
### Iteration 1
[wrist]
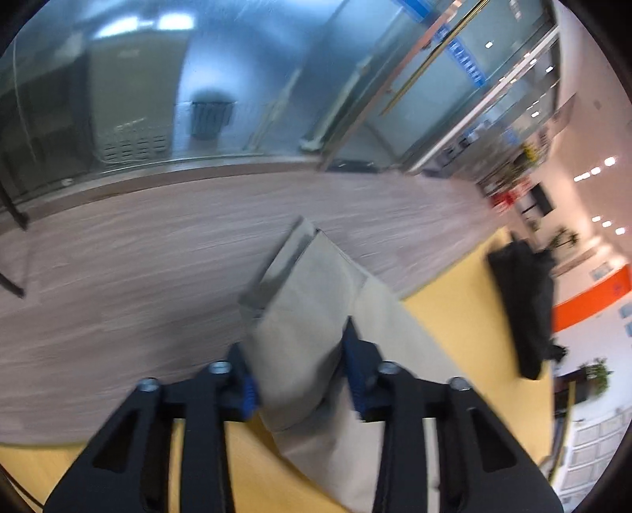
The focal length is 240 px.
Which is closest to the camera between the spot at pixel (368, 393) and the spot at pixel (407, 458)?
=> spot at pixel (407, 458)
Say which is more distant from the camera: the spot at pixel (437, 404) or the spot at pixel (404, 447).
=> spot at pixel (437, 404)
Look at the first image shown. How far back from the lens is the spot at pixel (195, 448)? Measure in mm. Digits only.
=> 44
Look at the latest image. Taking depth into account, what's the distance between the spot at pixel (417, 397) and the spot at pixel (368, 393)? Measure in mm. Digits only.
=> 18

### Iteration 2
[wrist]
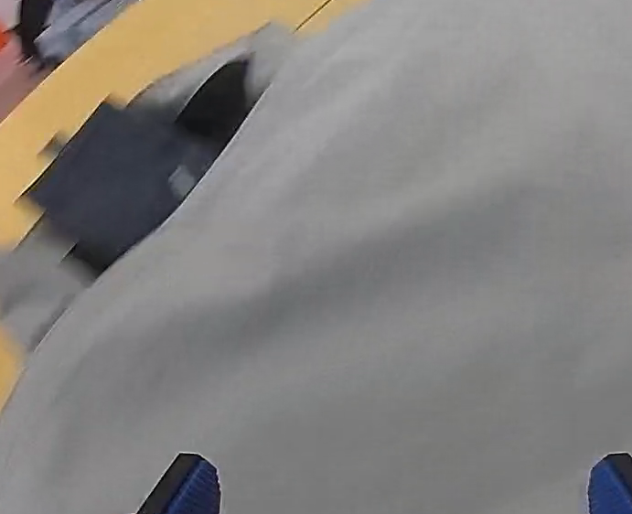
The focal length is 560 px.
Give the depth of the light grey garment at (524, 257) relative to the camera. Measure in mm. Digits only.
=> 193
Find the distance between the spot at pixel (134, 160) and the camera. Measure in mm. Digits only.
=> 320
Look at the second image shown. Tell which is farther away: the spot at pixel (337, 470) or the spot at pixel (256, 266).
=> spot at pixel (256, 266)
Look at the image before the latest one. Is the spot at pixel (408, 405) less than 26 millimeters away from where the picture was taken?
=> nope
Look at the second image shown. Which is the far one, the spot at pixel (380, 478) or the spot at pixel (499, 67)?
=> spot at pixel (499, 67)
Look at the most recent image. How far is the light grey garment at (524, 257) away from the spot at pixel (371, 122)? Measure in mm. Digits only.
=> 110
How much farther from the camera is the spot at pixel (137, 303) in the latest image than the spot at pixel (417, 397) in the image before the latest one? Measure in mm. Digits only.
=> 177
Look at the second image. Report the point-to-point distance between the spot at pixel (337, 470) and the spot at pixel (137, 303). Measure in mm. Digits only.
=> 120
